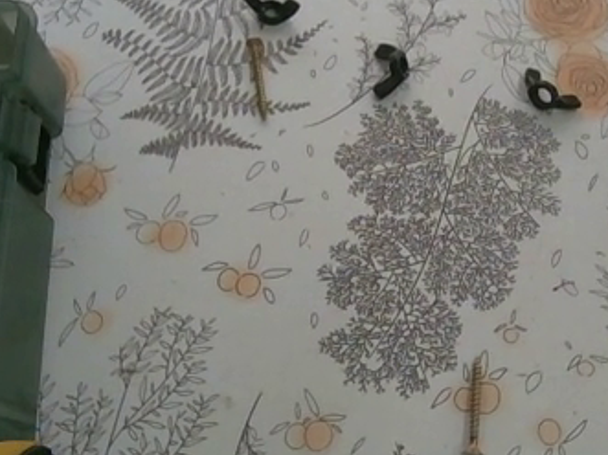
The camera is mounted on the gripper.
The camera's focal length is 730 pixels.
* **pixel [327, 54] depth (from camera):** 31.5 cm
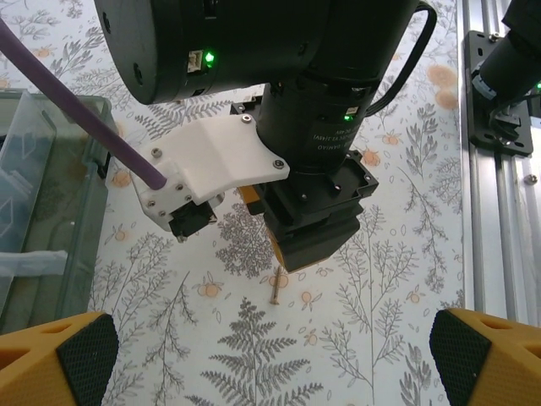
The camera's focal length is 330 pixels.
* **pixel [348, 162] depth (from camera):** 20.4 cm
